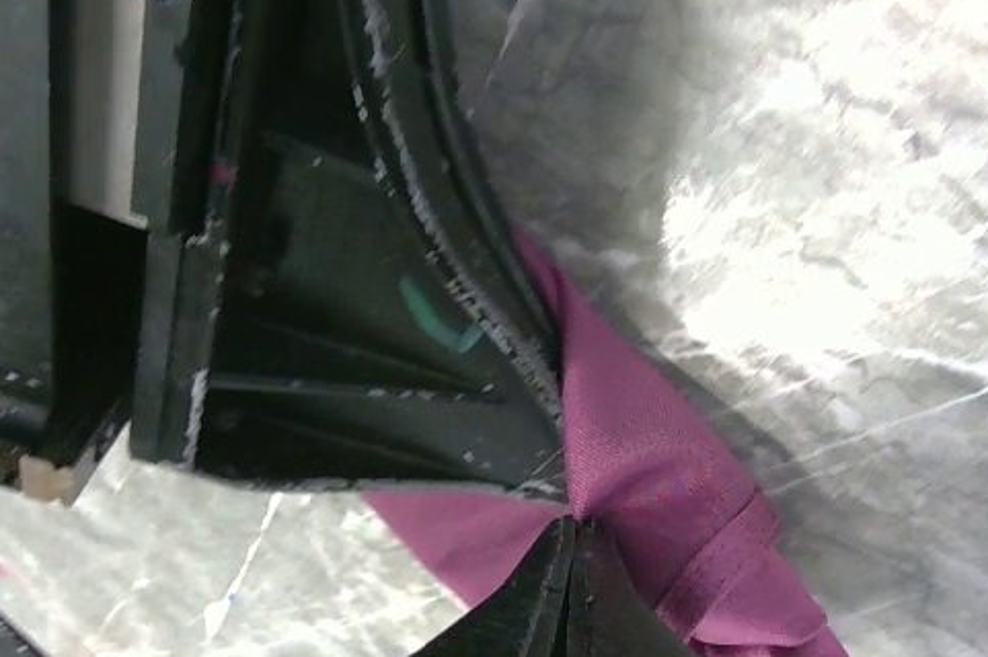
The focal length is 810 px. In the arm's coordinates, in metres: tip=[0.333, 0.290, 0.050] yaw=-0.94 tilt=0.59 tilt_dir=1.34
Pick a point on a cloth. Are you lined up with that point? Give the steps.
Cloth: at (687, 516)
Going straight down, the gripper lands at: (646, 462)
Error right in the picture: about 0.019 m
Error up in the picture: about 0.005 m, after correcting for the viewing angle (in raw pixels, the point is below the landing spot)
Picture right, in the arm's axes = (cos(yaw), sin(yaw)) = (cos(-0.94), sin(-0.94)) = (0.590, -0.808)
Picture up, in the arm's axes = (-sin(yaw), cos(yaw)) = (0.808, 0.590)
Move = error right * picture right + error up * picture up = 0.019 * (0.590, -0.808) + 0.005 * (0.808, 0.590) = (0.015, -0.012) m
Goal = tip + move = (0.333, 0.290) + (0.015, -0.012) = (0.348, 0.278) m
Length of the move = sqrt(0.015^2 + (-0.012)^2) = 0.019 m
Lined up (within 0.02 m)? 0.019 < 0.02, so yes
